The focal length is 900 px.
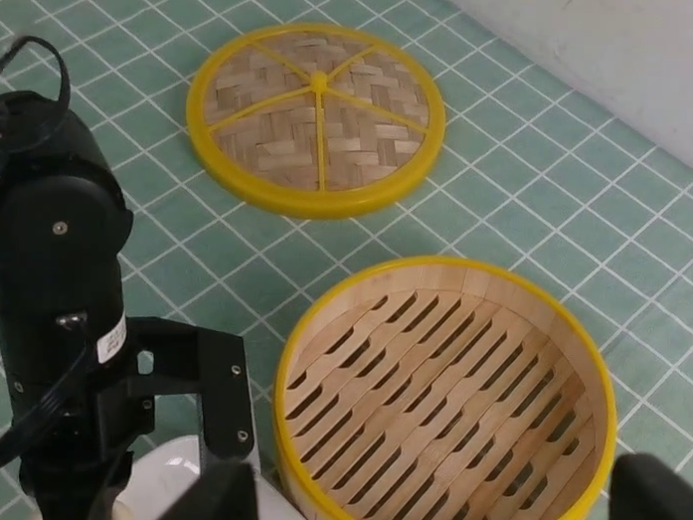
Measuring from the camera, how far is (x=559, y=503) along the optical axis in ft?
1.872

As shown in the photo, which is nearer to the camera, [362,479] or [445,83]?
[362,479]

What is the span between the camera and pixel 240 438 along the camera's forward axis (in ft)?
1.486

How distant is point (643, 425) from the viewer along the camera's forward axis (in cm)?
63.9

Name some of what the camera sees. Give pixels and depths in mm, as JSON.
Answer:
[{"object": "woven lid", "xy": [317, 116], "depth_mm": 765}]

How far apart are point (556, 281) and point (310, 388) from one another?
0.227 m

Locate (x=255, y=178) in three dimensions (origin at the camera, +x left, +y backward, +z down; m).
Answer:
(0.074, -0.744, -0.066)

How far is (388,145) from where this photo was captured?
2.515 ft

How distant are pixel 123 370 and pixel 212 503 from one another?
348 mm

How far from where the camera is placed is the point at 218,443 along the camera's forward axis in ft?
1.464

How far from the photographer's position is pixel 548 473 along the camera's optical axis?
58.6cm

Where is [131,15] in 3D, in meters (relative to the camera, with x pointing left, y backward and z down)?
(0.204, -0.885, -0.233)

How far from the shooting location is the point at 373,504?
57.0 centimetres

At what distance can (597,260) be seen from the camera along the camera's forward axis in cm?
72.9

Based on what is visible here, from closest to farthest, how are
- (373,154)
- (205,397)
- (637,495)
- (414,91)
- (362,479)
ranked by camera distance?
(637,495) → (205,397) → (362,479) → (373,154) → (414,91)

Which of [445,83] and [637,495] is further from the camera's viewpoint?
[445,83]

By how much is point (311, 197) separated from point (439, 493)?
272 millimetres

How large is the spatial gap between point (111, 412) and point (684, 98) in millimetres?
562
